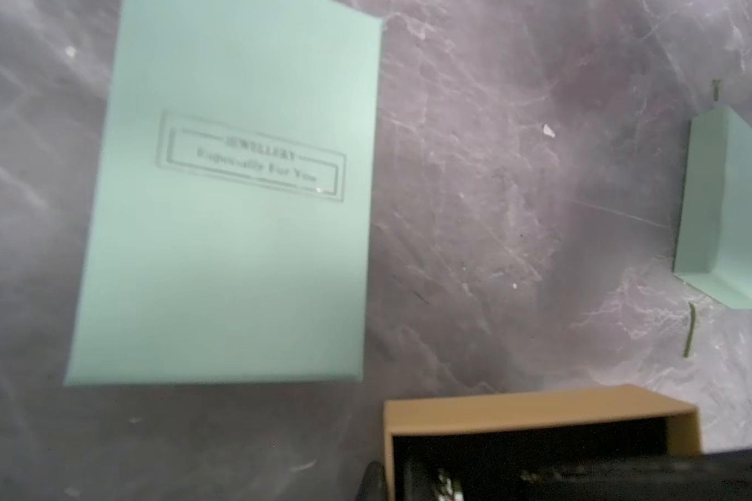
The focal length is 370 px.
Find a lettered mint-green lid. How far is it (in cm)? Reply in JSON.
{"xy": [227, 181], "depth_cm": 7.1}
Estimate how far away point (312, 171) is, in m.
0.078
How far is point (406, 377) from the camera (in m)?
0.114
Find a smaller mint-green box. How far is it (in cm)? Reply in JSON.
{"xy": [725, 210], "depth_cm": 16.7}
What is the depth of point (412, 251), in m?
0.118
